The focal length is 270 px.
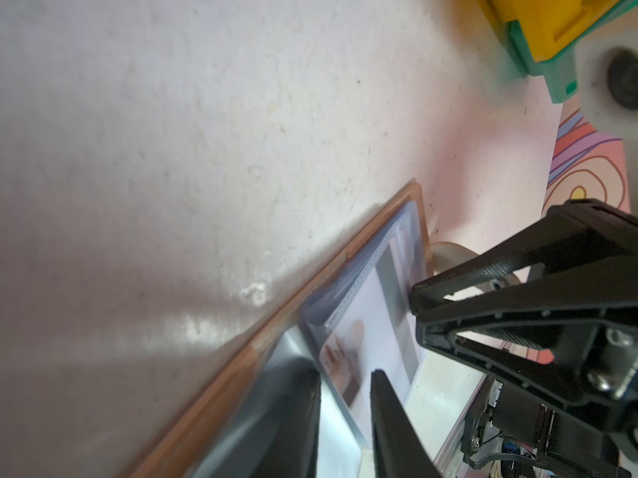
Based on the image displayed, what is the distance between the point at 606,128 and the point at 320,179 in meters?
0.099

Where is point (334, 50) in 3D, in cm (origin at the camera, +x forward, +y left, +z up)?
(7.4, -0.5, 5.0)

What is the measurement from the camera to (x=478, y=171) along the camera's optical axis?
18.6 centimetres

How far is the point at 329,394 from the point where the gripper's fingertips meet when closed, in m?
0.014

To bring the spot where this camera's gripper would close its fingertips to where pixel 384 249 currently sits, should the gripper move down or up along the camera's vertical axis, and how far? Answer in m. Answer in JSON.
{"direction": "up", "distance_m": 0.045}

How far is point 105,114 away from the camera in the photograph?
48mm

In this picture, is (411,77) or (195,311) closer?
(195,311)

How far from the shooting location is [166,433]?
6.8 cm

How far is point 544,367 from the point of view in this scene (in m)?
0.111

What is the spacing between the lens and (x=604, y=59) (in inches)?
2.89

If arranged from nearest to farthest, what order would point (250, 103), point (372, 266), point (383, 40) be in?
point (250, 103), point (383, 40), point (372, 266)

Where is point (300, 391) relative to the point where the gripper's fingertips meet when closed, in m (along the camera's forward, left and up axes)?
(-0.012, 0.015, 0.005)

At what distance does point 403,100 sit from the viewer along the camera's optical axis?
10.2 centimetres

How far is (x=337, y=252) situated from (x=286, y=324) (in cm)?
2.9

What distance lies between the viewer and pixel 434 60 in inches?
4.45

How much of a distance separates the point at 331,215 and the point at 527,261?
0.099m

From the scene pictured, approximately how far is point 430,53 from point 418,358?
0.153 meters

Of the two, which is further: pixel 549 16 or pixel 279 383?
pixel 549 16

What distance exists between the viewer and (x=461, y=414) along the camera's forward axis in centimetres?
29.8

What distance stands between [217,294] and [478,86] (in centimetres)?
18.5

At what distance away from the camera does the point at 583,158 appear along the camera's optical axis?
1.576 feet

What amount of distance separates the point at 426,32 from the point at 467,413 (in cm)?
38.2

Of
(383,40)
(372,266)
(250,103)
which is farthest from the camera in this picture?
(372,266)

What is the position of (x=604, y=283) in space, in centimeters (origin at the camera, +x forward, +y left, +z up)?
(8.6, -10.3, -1.5)

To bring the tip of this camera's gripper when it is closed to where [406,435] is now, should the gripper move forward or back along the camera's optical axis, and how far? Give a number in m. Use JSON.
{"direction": "back", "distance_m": 0.031}

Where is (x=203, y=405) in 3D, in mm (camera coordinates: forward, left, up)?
(73, 29, -40)

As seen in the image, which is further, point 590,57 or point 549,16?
point 549,16
